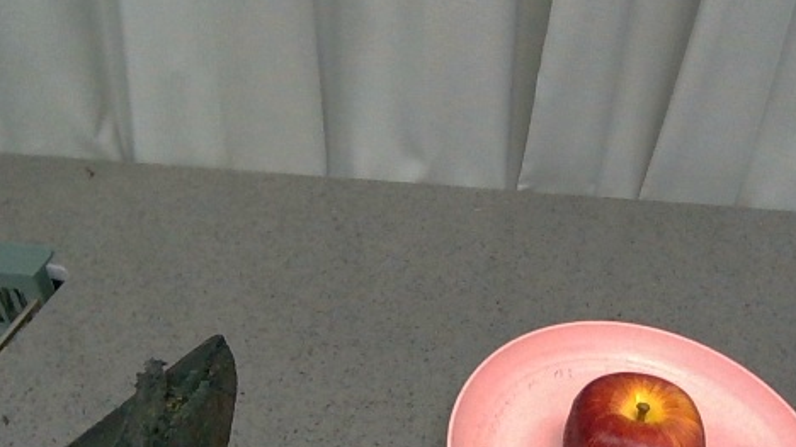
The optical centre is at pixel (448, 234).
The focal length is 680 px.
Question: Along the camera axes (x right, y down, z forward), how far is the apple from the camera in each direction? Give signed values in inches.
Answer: (3.8, 4.1, 13.9)

